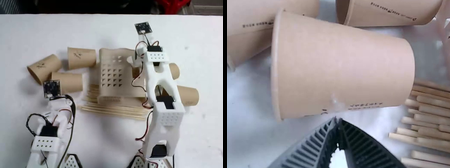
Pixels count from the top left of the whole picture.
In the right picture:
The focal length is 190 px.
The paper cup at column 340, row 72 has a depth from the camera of 110 millimeters.
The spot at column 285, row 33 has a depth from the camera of 102 millimeters.
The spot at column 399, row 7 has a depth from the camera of 161 millimeters.
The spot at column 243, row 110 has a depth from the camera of 158 millimeters.
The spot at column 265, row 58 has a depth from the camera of 177 millimeters.
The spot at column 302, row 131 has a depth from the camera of 152 millimeters.
